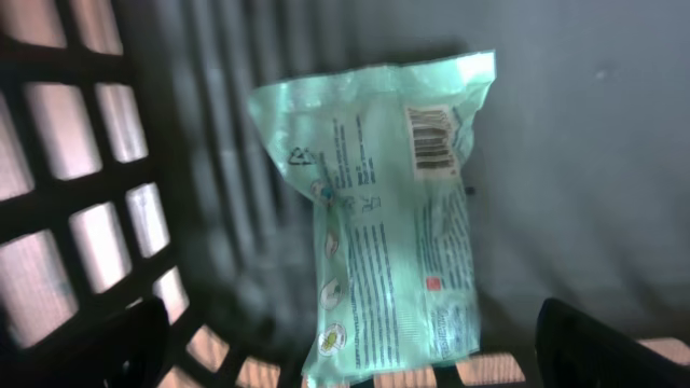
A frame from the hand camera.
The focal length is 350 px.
[request] Would moving the gripper 30 mm in its pointing direction leave it still before the teal packet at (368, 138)? Reply YES or NO.
[reply] YES
[request] Calculate the tool-frame translation, excluding approach, that aligns the gripper with the teal packet.
[reply] right: 8 mm, up: 36 mm
